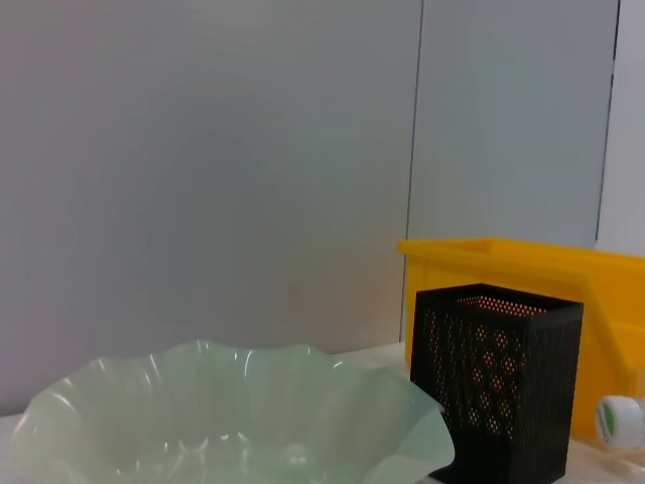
From the viewpoint of this photo, the spot at (289, 319) is 57.1 cm away.
The direct distance between the pen holder seen at (493, 388) and the spot at (289, 319) works out to 26.6 cm.
The camera's distance to the spot at (506, 71) is greater than its distance to the pen holder seen at (493, 388) by 39.7 cm.
Of the plate seen at (222, 413) and the bin seen at (523, 267), the one sitting further away is the bin.
The estimated depth of the spot at (94, 303) from the camera is 46.1 cm.
